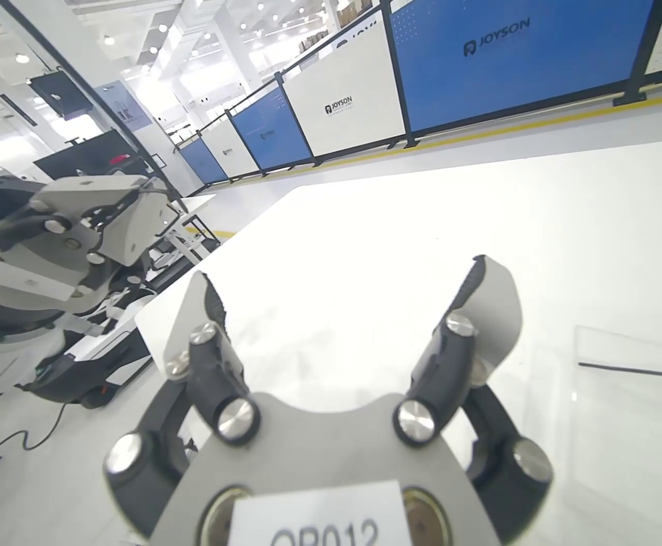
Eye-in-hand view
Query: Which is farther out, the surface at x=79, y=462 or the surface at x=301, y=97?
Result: surface at x=301, y=97
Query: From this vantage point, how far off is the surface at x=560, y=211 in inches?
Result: 11.5
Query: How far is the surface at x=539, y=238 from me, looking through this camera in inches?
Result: 10.8
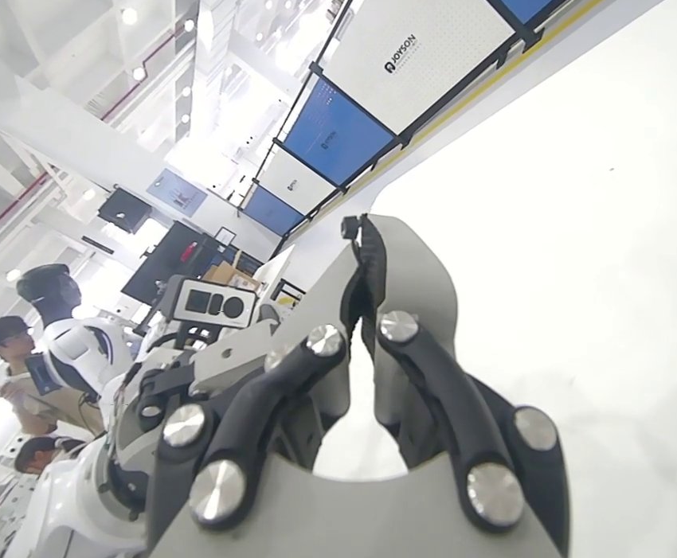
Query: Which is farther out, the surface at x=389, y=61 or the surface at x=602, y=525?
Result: surface at x=389, y=61
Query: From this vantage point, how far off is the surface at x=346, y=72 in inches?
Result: 112.3
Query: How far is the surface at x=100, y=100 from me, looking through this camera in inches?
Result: 255.4
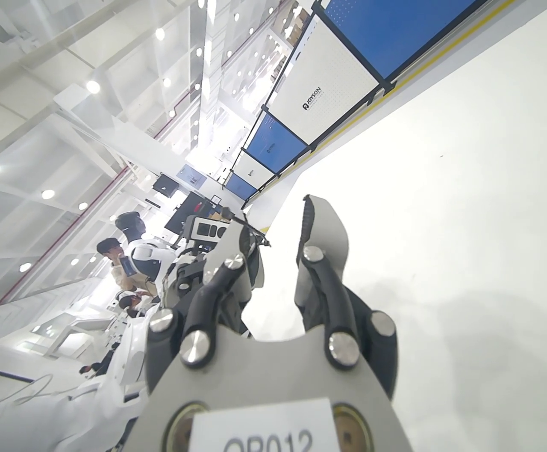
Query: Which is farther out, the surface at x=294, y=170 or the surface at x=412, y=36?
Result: surface at x=294, y=170
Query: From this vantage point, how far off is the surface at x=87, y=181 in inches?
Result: 230.3
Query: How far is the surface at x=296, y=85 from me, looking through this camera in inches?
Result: 99.9
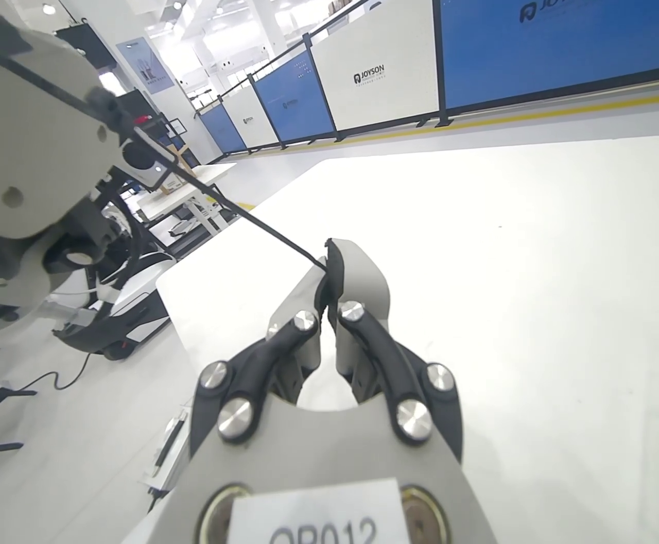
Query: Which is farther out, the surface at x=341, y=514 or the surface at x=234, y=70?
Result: surface at x=234, y=70
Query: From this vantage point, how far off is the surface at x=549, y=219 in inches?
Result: 10.8
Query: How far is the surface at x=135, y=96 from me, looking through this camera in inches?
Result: 128.4
